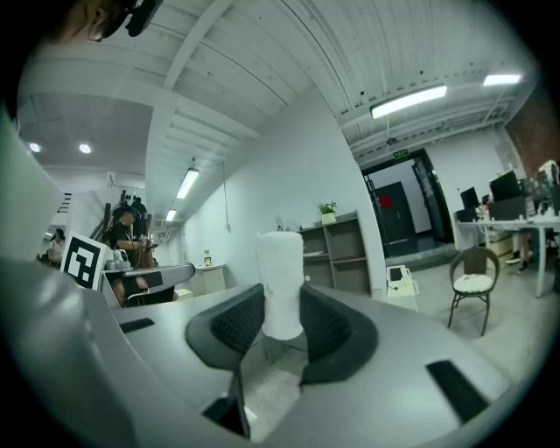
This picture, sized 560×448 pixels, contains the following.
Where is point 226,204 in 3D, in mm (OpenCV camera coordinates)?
(-919, -289, 2100)

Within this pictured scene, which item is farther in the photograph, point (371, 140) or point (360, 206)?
point (371, 140)

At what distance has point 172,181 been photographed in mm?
2385

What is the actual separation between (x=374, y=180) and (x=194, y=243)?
538.4 centimetres

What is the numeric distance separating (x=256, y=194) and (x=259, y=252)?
1579 mm

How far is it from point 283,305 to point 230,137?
232.1cm

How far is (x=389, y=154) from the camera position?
230.2cm

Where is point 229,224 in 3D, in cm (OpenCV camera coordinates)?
(-81.4, 4.5, 200.6)

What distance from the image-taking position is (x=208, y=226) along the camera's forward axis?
2558 mm

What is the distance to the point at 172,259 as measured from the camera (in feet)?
12.680

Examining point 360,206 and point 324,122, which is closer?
point 360,206

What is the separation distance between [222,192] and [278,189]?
131.3 centimetres

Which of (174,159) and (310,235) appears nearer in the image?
(310,235)

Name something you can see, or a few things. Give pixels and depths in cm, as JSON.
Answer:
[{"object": "small white cylinder", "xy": [280, 281], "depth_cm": 10.0}]

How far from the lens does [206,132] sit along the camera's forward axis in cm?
155.7

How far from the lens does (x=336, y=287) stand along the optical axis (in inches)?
34.23

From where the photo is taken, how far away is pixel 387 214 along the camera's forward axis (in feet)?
10.224

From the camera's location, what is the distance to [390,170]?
2.955 m
